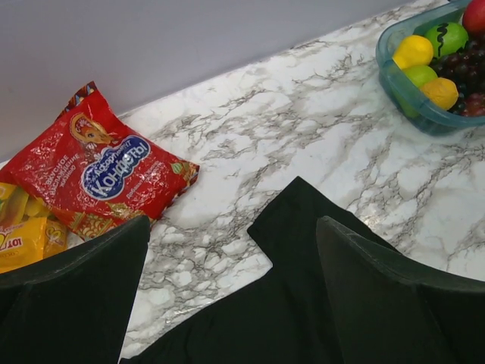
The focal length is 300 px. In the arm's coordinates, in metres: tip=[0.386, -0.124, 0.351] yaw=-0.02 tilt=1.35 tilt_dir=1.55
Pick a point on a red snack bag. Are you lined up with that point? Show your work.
Red snack bag: at (98, 174)
Going straight down, the gripper lands at: (243, 298)
Error right in the image ≈ -0.215 m
Error up in the image ≈ 0.166 m
Image right, in the arm's axes = (cos(yaw), sin(yaw)) = (cos(-0.02), sin(-0.02)) = (1.000, -0.020)
Image up, in the arm's axes = (-sin(yaw), cos(yaw)) = (0.020, 1.000)
Move = error right × image right + error up × image up = -0.215 × (1.000, -0.020) + 0.166 × (0.020, 1.000) = (-0.212, 0.170) m
Target = tip + move = (0.386, -0.124) + (-0.212, 0.170) = (0.174, 0.046) m
Length of the move = √((-0.212)² + 0.170²) = 0.272 m
Lined up (within 0.02 m)? 0.272 ≥ 0.02, so no
